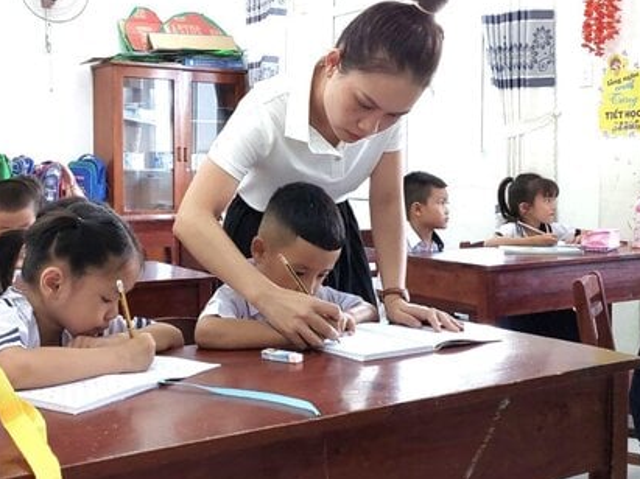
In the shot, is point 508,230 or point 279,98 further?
point 508,230

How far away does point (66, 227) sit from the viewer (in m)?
1.35

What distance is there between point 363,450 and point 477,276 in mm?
1798

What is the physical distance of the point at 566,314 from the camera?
326cm

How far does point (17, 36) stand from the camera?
600cm

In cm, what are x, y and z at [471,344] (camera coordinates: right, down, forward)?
(23, 16, 145)

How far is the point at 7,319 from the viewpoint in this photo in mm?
1260

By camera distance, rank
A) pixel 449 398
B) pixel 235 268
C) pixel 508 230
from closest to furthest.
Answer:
pixel 449 398
pixel 235 268
pixel 508 230

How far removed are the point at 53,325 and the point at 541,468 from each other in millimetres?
736

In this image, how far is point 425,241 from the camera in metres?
3.44

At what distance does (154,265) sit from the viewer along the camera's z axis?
2.85 m

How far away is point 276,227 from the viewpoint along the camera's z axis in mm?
1507

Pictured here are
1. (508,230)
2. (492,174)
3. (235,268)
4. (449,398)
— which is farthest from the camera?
(492,174)

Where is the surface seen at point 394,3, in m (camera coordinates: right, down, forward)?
(0.12, -0.36, 1.41)

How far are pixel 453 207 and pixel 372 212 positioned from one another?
11.0 feet

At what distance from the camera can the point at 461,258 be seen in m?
2.98

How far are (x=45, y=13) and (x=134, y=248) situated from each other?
519 cm

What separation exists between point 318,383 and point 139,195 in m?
5.29

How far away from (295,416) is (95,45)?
572 cm

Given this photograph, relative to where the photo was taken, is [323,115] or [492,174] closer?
[323,115]

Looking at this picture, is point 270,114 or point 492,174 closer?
point 270,114

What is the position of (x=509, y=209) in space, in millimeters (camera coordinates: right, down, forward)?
(800, -129, 3899)

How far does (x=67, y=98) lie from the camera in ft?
20.4
